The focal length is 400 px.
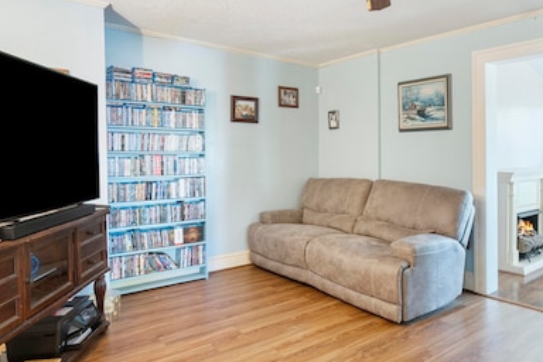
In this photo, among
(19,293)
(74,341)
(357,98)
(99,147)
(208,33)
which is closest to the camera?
(19,293)

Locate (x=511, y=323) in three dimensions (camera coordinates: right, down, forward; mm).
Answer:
(1769, 1045, 2800)

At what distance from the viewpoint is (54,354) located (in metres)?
2.48

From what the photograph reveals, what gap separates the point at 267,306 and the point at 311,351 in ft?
2.79

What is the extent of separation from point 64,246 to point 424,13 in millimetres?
3015

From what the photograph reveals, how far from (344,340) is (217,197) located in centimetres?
222

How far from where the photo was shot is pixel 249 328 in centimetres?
297

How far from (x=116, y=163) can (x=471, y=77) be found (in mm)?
3243

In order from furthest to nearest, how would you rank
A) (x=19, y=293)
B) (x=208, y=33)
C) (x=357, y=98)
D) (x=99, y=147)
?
(x=357, y=98)
(x=208, y=33)
(x=99, y=147)
(x=19, y=293)

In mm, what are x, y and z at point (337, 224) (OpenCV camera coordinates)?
(719, 452, 4234)

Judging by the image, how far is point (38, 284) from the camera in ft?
7.40

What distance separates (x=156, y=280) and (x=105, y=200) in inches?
41.4

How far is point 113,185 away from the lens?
370 cm

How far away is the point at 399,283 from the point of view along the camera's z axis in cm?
281

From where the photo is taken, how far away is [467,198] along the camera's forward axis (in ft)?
10.6

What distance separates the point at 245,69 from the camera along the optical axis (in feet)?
14.9

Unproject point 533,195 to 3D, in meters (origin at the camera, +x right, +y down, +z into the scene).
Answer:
(3.12, 0.18, 4.41)

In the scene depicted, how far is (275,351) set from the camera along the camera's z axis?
261cm

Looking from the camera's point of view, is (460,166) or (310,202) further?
(310,202)

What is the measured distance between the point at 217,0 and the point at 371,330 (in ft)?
8.67

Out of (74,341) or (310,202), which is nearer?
(74,341)

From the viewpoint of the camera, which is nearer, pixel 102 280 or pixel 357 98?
pixel 102 280

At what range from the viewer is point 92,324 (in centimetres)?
284
